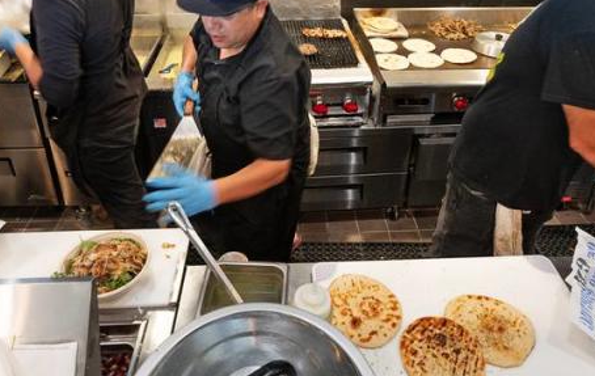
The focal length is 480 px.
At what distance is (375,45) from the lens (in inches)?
142

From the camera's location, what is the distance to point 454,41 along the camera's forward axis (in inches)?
149

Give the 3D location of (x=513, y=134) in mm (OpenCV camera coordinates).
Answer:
(970, -258, 2136)

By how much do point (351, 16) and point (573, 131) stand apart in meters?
2.60

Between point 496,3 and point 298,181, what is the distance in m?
2.95

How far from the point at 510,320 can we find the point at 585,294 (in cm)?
24

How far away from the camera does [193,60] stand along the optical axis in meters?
2.75

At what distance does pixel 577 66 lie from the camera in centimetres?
169

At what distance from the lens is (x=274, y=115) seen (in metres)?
1.85

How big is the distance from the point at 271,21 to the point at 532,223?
1.68 m

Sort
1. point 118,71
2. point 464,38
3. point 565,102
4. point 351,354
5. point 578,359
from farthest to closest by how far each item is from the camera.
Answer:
point 464,38, point 118,71, point 565,102, point 578,359, point 351,354

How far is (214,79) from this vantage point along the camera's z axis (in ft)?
6.70

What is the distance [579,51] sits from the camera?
1669 mm

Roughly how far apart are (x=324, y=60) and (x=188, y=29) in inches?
50.8

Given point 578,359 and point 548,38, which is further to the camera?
point 548,38

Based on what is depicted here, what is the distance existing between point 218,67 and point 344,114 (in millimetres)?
1531

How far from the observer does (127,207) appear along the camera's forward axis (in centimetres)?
315

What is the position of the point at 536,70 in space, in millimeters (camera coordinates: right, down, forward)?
(1002, -505, 1942)

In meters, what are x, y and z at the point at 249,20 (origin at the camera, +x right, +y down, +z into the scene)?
(-0.18, -0.66, 1.80)

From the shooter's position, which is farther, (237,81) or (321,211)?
(321,211)

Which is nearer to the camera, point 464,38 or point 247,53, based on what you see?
point 247,53

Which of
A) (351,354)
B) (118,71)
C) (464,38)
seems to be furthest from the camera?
(464,38)

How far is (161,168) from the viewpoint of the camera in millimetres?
2236
